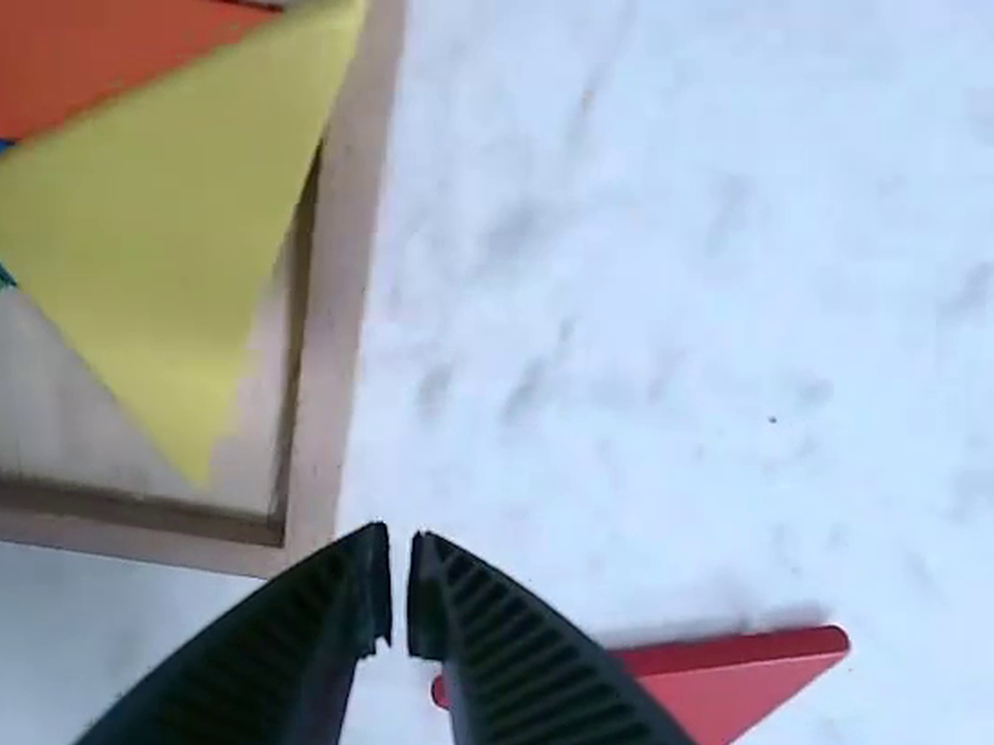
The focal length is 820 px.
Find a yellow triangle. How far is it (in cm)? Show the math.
Location: (140, 218)
Endpoints: (9, 149), (281, 241)
Size in the image = sqrt((281 - 9)**2 + (241 - 149)**2) = 287 px
Actual size ~ 4.8 cm
Depth = focal length * actual size / size in the image = 820 * 4.8 / 287 = 13.7 cm
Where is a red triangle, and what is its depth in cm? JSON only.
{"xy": [722, 685], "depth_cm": 19.7}
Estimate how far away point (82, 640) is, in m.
0.21
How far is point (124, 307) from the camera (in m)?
0.16
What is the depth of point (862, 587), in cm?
19.0
